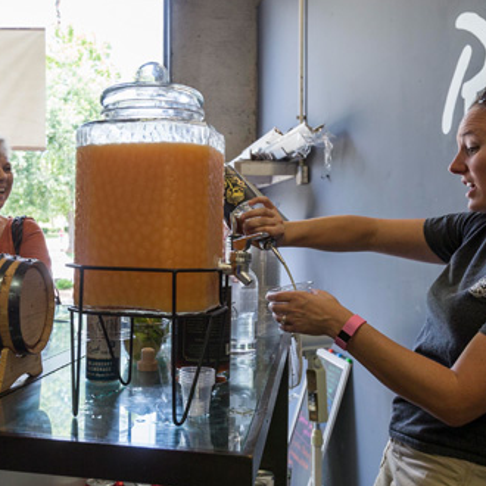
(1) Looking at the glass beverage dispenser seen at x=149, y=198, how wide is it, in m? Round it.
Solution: about 0.21 m
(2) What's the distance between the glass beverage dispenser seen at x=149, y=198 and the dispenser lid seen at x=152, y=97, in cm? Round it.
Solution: about 18 cm
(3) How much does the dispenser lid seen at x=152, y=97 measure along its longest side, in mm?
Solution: about 161 mm
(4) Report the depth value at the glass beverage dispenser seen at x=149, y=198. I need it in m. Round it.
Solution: about 1.07 m
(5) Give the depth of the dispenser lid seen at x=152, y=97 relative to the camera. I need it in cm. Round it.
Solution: about 115 cm
